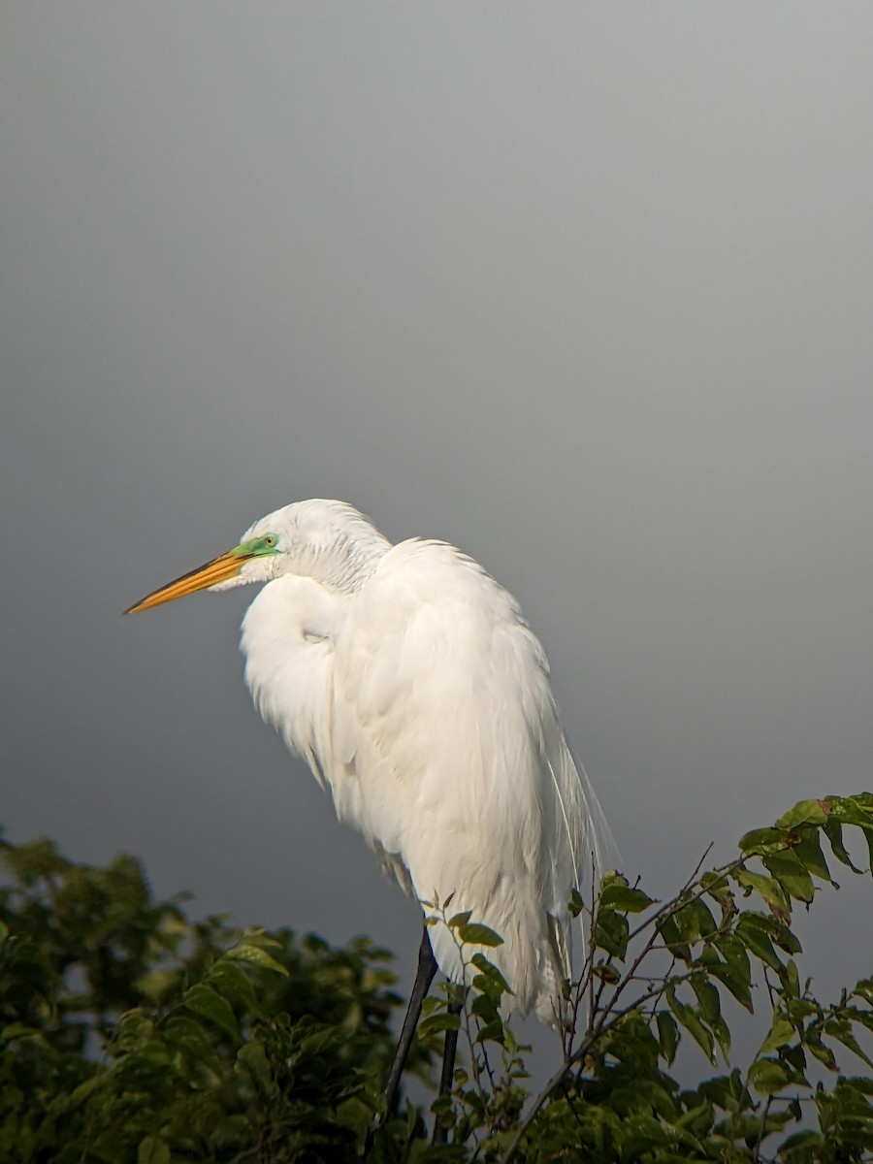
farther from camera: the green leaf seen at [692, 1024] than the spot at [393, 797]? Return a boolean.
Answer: False
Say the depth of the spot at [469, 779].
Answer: Roughly 190.3 centimeters from the viewpoint.
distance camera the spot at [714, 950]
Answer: Maybe 141.4 centimeters.
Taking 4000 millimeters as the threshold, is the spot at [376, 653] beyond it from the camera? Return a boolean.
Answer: False
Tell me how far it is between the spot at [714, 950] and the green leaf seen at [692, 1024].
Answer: Estimated: 6.1 centimeters.
